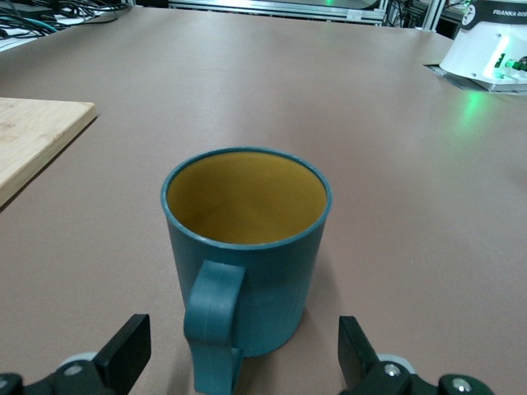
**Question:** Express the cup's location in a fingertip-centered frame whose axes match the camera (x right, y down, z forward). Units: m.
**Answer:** [-0.002, -0.057, 0.037]

